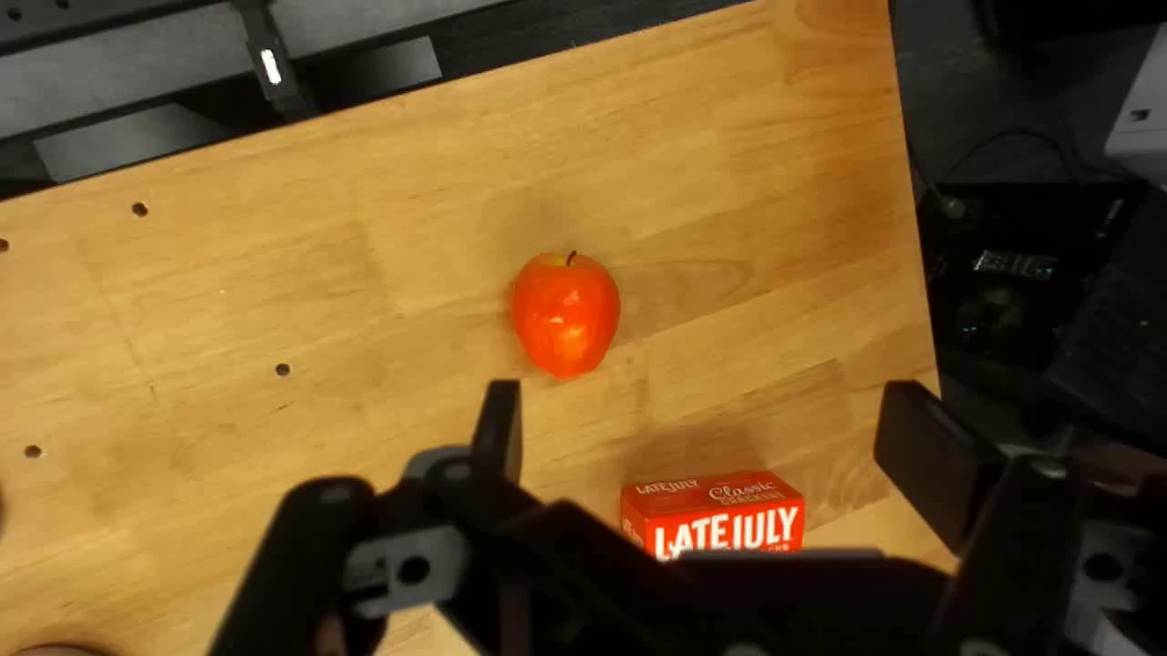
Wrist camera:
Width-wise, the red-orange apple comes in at 80 millimetres.
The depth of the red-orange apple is 434 millimetres.
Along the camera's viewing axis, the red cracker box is 508 millimetres out.
